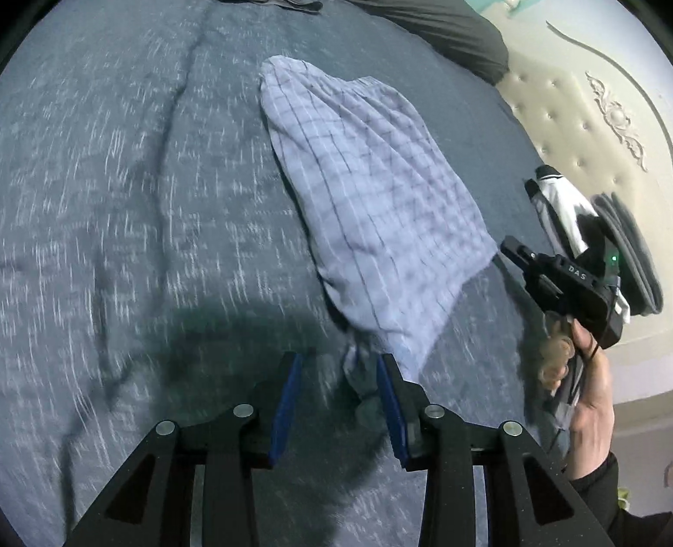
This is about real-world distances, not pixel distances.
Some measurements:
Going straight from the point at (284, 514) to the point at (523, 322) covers 0.33 meters.
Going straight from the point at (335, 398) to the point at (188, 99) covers 0.22 meters.
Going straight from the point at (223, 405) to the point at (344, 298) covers 0.09 meters.
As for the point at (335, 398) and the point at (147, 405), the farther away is the point at (335, 398).
